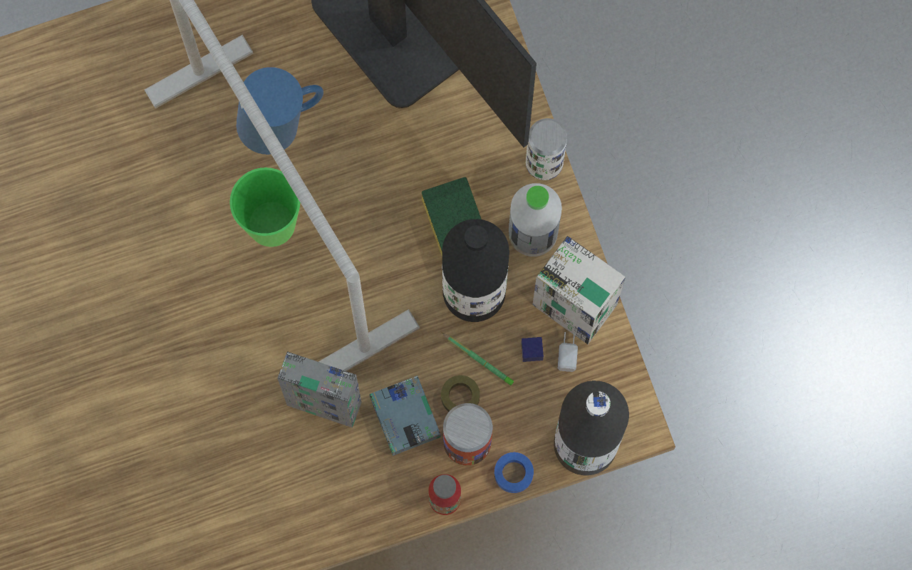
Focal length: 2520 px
distance camera the plug at pixel (567, 356)
[centimeters] Number only.
347

distance camera the box at pixel (320, 389)
[centimeters] Number only.
328

distance camera the pen at pixel (479, 359)
[centimeters] Number only.
349

distance camera the spot at pixel (157, 88)
[centimeters] Number only.
357

distance camera the spot at pixel (386, 332)
[centimeters] Number only.
349

distance camera the can at pixel (546, 149)
[centimeters] Number only.
343

